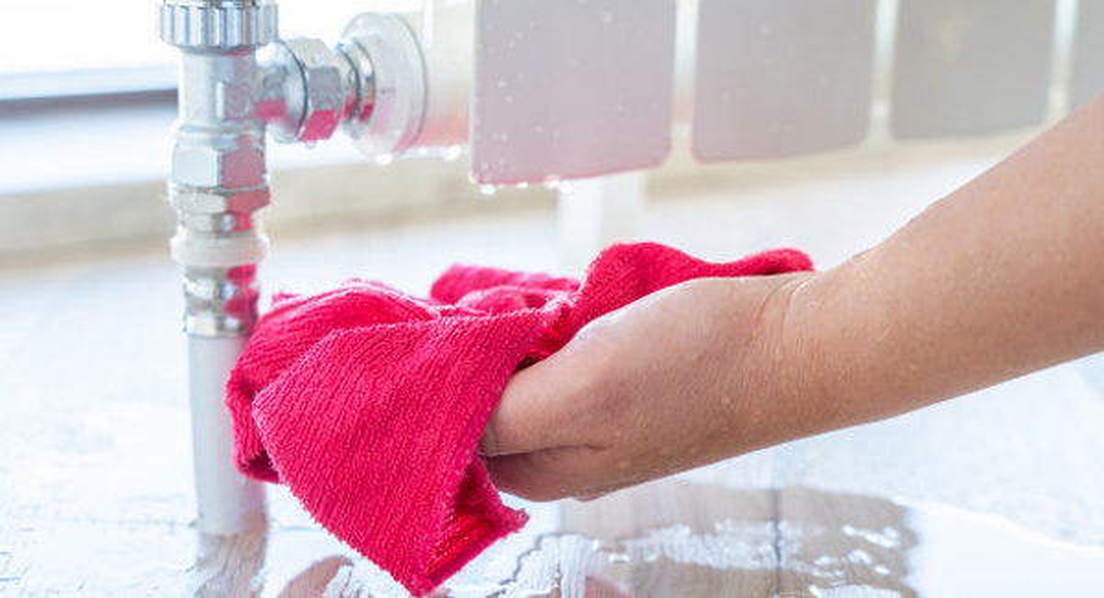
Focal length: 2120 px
Where along the depth axis is the shiny metal fitting at pixel (304, 89), counting from the camera (millimetres)? Format: JSON -> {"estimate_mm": 641}
Is the shiny metal fitting at pixel (304, 89)'s width under 43 mm? Format: JSON -> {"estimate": true}
